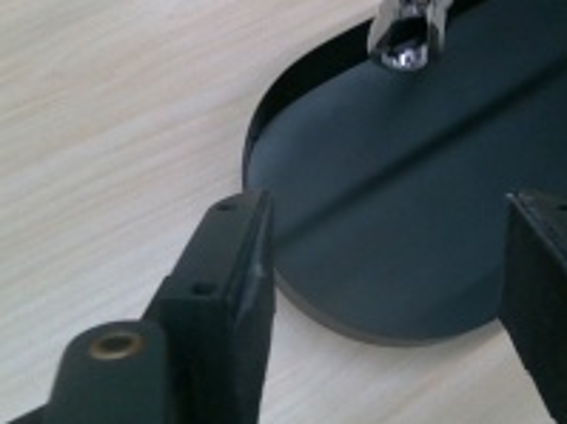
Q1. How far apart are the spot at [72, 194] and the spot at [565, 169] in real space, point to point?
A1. About 24.8 cm apart.

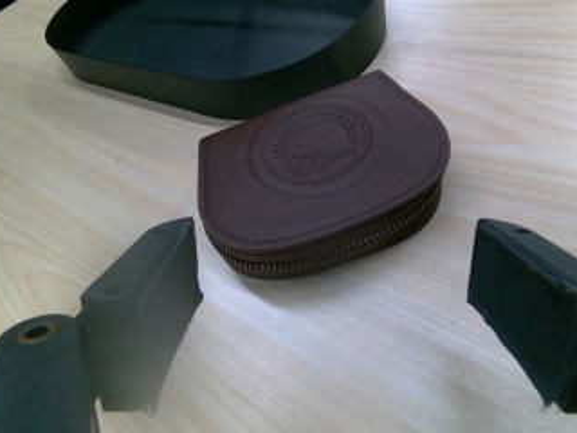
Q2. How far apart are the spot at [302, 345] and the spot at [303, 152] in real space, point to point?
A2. About 7.9 cm apart.

